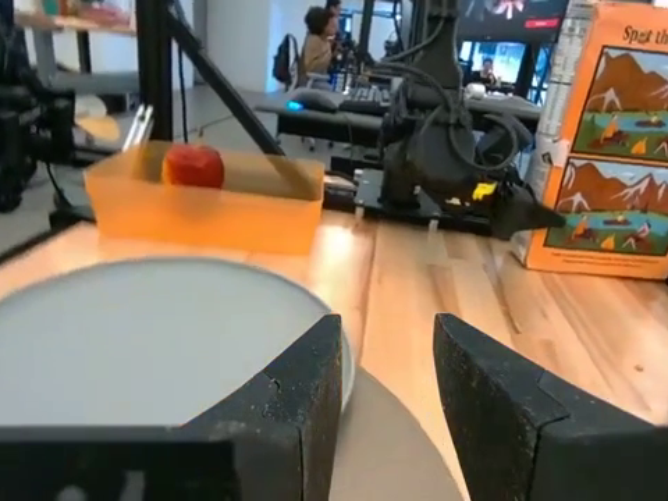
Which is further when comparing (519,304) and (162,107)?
(162,107)

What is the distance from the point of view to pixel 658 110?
48.6 centimetres

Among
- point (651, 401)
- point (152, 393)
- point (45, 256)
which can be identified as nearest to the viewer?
point (152, 393)

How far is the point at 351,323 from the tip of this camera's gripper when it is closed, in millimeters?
294

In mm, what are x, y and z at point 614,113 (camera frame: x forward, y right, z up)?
(490, 312, 153)

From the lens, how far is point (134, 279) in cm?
39.1

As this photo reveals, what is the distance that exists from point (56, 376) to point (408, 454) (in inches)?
8.73

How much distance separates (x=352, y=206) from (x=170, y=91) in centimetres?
30.0

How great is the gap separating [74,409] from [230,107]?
46.5 cm

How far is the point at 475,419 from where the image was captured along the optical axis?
3.12 inches

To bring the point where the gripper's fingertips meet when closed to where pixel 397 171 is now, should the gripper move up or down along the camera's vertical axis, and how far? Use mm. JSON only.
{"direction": "up", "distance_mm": 114}

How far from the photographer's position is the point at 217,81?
0.620 meters

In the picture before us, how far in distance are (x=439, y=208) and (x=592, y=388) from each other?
0.355m

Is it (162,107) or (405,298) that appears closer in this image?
(405,298)

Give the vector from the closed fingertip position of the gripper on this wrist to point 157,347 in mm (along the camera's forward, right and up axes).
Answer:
(216, -139, -49)

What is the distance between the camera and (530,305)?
1.546 feet

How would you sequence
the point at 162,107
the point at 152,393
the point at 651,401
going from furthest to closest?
the point at 162,107 > the point at 651,401 > the point at 152,393

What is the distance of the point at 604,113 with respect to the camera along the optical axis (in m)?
0.491

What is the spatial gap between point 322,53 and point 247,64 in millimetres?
1666

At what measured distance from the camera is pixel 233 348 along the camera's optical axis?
0.334m

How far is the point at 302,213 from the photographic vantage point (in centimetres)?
49.2

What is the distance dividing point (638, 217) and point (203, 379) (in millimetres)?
525

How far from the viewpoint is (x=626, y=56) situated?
469 millimetres

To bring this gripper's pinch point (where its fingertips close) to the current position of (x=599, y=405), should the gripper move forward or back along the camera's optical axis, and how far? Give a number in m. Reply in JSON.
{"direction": "back", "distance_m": 0.046}

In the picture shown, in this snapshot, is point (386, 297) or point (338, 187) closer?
point (386, 297)

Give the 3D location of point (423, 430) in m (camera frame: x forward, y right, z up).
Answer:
(0.290, 0.058, -0.117)

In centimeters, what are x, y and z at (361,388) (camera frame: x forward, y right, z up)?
(31.6, 1.9, -9.7)
